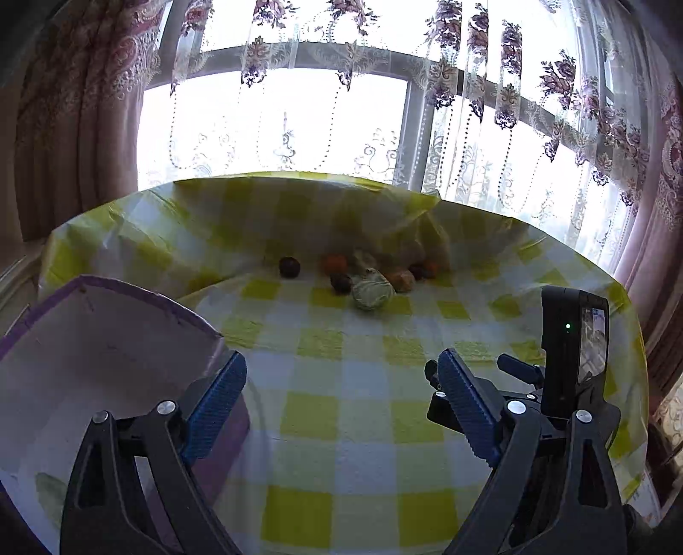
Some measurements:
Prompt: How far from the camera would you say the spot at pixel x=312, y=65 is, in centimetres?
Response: The camera sees the spot at pixel x=312, y=65 at a depth of 41.5 cm.

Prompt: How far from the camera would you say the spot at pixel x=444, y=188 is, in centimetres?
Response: The camera sees the spot at pixel x=444, y=188 at a depth of 56.0 cm.

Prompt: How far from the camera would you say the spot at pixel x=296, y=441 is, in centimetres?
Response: The camera sees the spot at pixel x=296, y=441 at a depth of 22.0 cm.

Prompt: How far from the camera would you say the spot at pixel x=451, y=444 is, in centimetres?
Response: The camera sees the spot at pixel x=451, y=444 at a depth of 22.5 cm.

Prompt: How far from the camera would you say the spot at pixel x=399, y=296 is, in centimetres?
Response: The camera sees the spot at pixel x=399, y=296 at a depth of 47.0 cm.

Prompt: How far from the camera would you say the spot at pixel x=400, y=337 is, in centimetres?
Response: The camera sees the spot at pixel x=400, y=337 at a depth of 37.5 cm.

